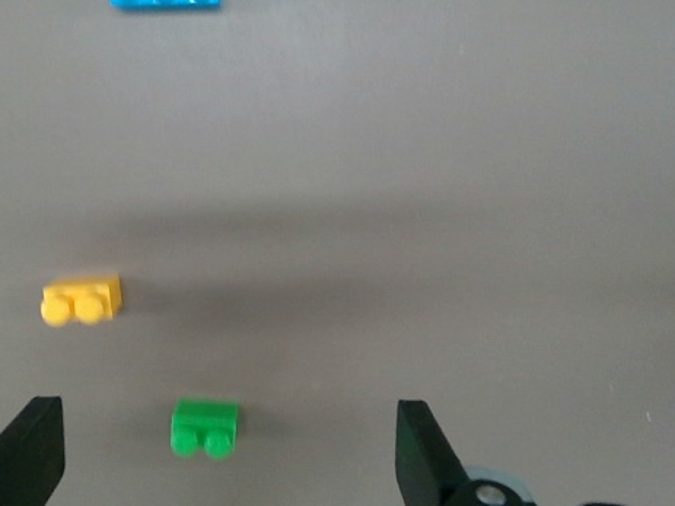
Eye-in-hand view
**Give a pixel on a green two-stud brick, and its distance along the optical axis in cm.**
(x=206, y=426), 55.6 centimeters

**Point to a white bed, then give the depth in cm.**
I can't spot any white bed.

